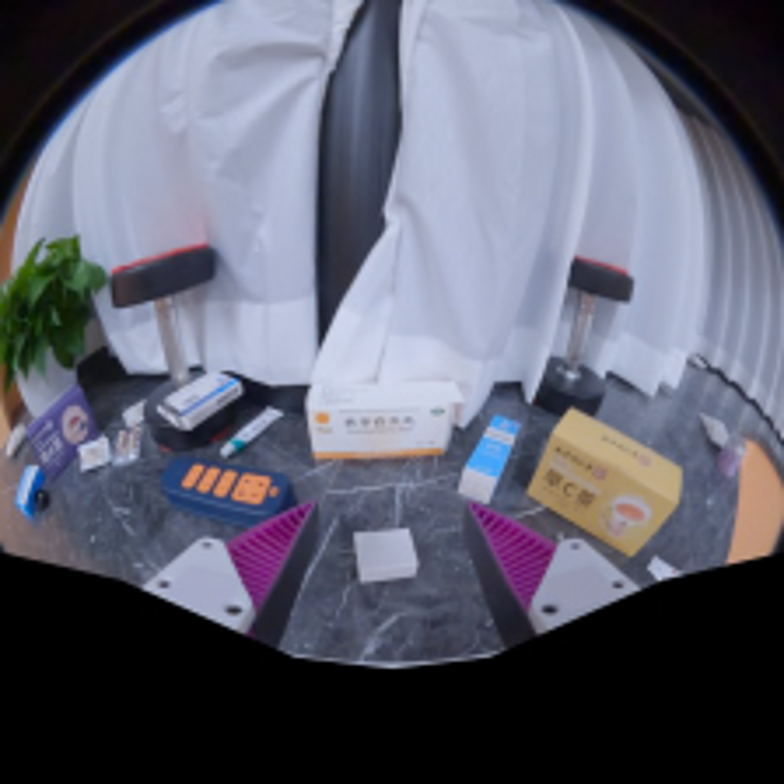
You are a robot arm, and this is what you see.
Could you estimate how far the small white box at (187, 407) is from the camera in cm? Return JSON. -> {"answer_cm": 32.3}
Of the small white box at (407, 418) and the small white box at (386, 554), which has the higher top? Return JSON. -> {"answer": "small white box at (407, 418)"}
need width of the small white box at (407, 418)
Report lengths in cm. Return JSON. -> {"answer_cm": 8.2}
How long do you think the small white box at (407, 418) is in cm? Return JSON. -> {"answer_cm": 17.1}
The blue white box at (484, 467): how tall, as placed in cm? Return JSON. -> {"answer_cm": 4.2}
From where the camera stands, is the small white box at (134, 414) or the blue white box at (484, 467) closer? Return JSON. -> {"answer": "blue white box"}
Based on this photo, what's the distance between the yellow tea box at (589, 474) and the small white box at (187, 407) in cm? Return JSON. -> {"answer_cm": 46.7}
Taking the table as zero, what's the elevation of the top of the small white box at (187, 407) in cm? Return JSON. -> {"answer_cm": 7.7}
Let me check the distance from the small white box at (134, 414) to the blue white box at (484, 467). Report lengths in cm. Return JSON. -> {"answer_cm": 58.5}
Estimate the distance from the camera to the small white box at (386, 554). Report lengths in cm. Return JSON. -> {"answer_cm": 23.8}
